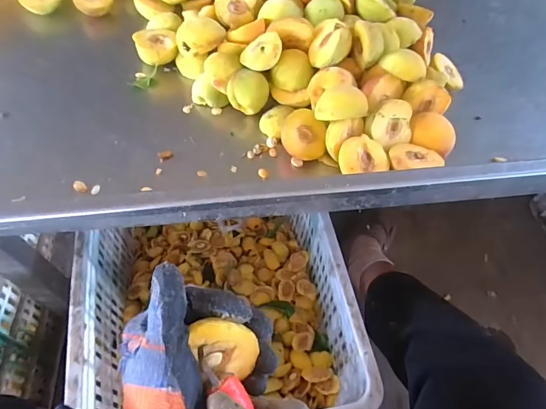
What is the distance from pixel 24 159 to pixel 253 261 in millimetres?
397

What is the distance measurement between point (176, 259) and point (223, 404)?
526 millimetres

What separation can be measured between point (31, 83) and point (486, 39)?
71.0 centimetres

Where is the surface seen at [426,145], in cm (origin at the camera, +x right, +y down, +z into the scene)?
(19.3, -7.4, 48.5)

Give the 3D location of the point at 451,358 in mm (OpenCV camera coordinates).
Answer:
(204, 177, 444)

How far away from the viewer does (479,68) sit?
606mm

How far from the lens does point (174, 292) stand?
264mm

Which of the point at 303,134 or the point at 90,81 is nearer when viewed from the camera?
the point at 303,134

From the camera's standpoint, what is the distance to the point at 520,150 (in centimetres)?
50.3

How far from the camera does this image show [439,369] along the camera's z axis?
0.443m

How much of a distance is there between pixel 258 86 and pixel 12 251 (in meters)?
0.379

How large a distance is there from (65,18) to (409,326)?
0.708 metres

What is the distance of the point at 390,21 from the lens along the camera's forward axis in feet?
1.845

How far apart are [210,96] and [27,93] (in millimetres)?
250

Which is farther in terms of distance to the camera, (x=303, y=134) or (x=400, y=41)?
(x=400, y=41)

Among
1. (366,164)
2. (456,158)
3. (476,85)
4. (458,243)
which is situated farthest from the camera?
(458,243)

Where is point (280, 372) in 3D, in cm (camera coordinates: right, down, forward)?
(1.2, 26.3, 60.2)

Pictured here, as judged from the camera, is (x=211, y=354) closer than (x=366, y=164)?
Yes

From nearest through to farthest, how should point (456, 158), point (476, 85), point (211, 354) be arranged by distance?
1. point (211, 354)
2. point (456, 158)
3. point (476, 85)

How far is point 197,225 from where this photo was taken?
79.2 cm

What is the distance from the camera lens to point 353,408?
44.3 cm

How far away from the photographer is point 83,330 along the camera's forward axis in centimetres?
48.2

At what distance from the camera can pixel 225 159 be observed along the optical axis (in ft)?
1.589
